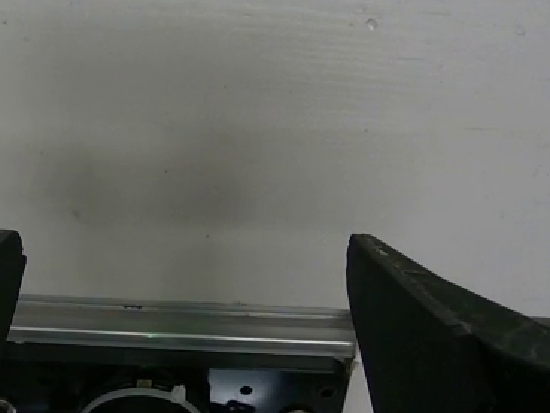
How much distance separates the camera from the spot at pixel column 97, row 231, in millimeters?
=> Approximately 246 mm
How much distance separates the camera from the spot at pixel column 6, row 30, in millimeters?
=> Approximately 198 mm
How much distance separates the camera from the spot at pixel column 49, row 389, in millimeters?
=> Approximately 288 mm
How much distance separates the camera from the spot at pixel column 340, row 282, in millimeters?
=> Approximately 272 mm
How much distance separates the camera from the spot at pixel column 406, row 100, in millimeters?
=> Approximately 228 mm
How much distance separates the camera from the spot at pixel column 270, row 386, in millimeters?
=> Approximately 298 mm
